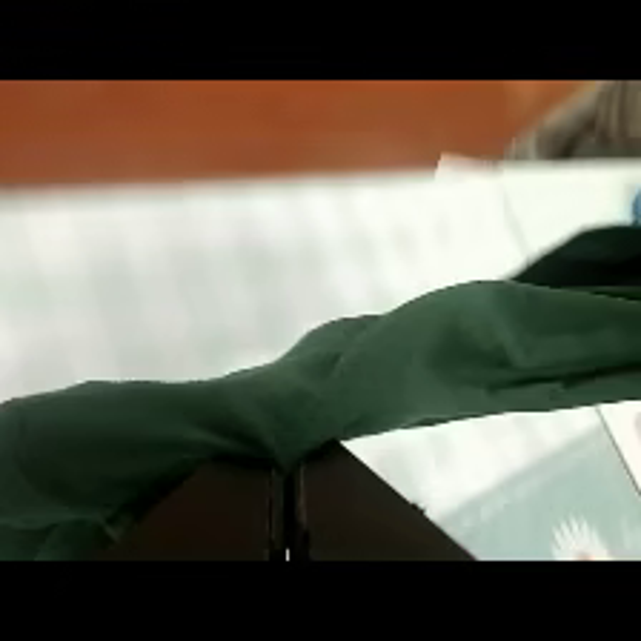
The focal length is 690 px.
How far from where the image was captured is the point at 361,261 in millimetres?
791

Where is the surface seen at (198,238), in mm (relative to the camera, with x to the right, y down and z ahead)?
(-98, -92, 678)

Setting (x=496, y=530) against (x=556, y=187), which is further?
(x=556, y=187)

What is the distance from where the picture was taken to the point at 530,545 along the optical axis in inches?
29.69

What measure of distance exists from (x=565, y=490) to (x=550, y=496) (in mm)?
28

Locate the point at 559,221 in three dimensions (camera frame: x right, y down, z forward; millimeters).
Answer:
(403, -170, 1062)

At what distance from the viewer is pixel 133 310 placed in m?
0.607

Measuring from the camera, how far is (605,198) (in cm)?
117.2

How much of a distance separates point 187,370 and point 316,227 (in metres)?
0.251

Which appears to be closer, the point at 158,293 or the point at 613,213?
the point at 158,293

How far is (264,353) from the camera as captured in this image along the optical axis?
0.665 meters

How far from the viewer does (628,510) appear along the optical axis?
2.841ft

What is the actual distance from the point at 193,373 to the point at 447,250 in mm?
417

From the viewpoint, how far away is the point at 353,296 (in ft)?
2.495

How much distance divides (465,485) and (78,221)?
1.558 ft

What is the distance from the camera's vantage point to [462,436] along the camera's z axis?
76.3 centimetres

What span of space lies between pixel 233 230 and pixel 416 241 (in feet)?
0.858

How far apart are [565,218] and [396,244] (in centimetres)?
38.7

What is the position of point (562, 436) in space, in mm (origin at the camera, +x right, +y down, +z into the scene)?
(328, 131, 856)

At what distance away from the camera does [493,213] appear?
97.6 cm
